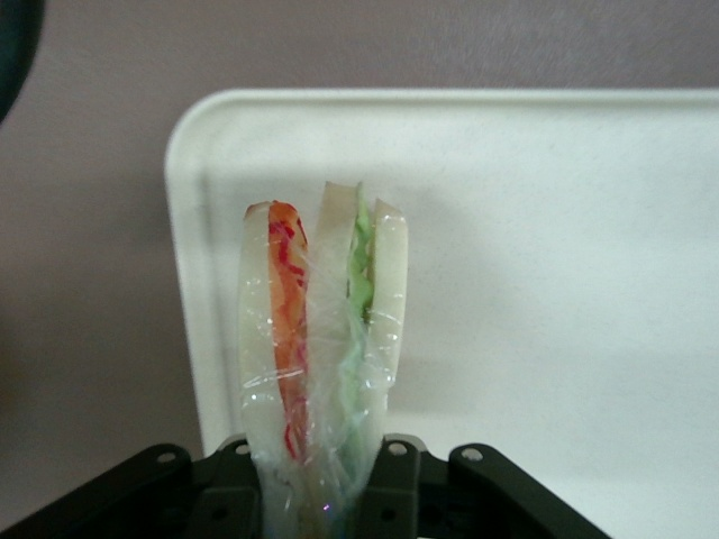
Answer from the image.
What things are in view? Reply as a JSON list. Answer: ["wrapped sandwich", "tray", "gripper", "table surface", "dark object at the top-left edge"]
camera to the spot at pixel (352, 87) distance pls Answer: Its depth is about 6.6in.
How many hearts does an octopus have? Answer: Three hearts
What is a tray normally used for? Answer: It is normally used for holding or carrying food and other items.
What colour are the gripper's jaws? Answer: The gripper's jaws are black.
